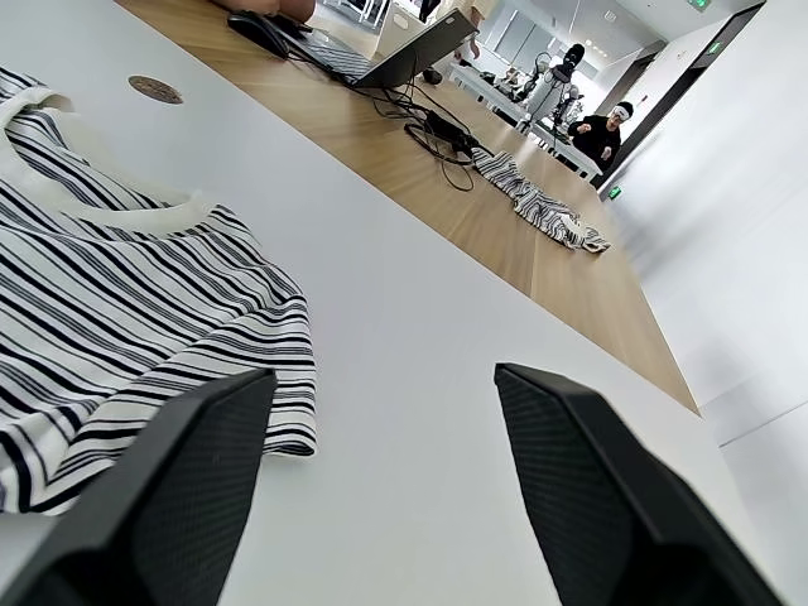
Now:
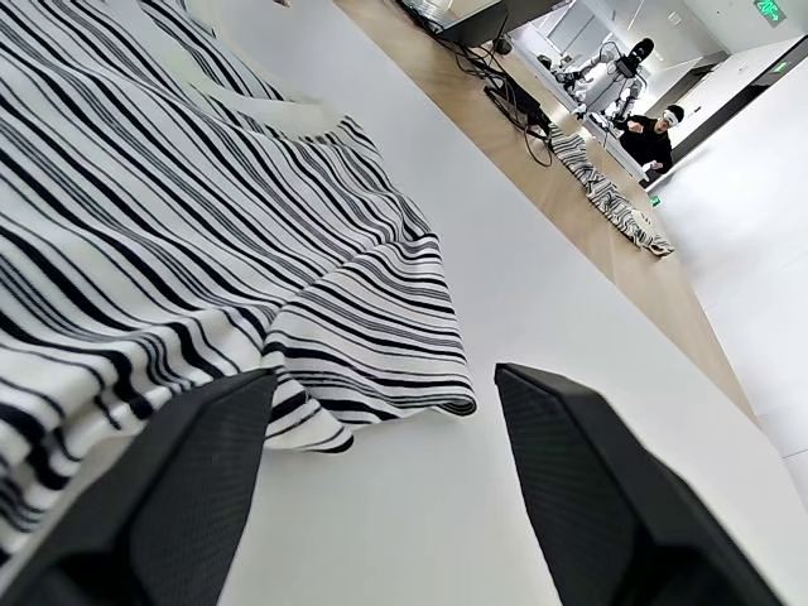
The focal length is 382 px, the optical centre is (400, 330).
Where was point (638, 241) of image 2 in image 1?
[569, 244]
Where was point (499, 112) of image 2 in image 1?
[419, 147]
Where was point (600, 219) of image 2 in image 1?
[528, 229]
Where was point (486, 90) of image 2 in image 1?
[406, 128]
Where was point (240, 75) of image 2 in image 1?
[112, 193]
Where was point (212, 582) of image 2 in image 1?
on the gripper
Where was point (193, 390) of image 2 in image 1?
on the gripper
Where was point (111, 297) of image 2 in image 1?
out of view
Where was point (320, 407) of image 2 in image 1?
hidden
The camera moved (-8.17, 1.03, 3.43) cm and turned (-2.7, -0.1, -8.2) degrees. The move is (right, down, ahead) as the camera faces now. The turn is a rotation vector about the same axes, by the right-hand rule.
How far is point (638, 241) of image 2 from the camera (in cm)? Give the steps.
In image 1: (569, 244)
Lens distortion: small
Without the rotation = (569, 244) rotated by (2.7, 0.1, 8.2) degrees = (583, 250)
Parallax in x = 583 - 638 = -55 px
Pixels from centre = 583 - 400 = 183 px
Depth = (focal length · move right - pixels from centre · move ahead) / parallax = (382 · (-8.17) - 183 · 3.43) / (-55) = (-3120.94 - 627.69) / (-55) = -3748.63 / (-55) = 68.2 cm
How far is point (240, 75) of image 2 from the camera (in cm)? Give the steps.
In image 1: (112, 193)
Lens distortion: small
Without the rotation = (112, 193) rotated by (2.7, 0.1, 8.2) degrees = (131, 132)
Parallax in x = 131 - 240 = -109 px
Pixels from centre = 131 - 400 = -269 px
Depth = (focal length · move right - pixels from centre · move ahead) / parallax = (382 · (-8.17) - (-269) · 3.43) / (-109) = (-3120.94 - (-922.67)) / (-109) = -2198.27 / (-109) = 20.2 cm
